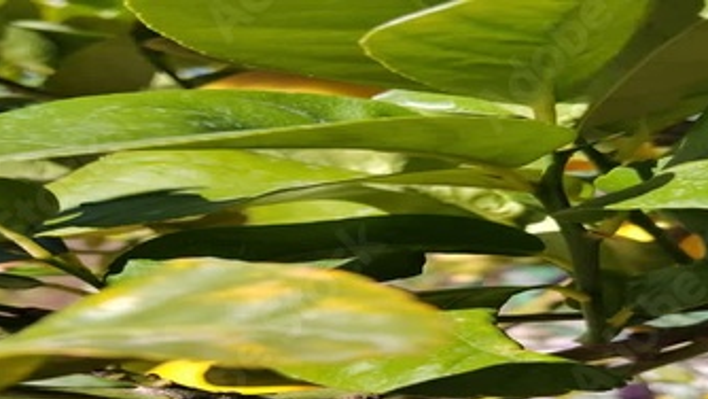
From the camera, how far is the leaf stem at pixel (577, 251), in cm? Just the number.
51.5
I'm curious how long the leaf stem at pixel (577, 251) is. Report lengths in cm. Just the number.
4.4
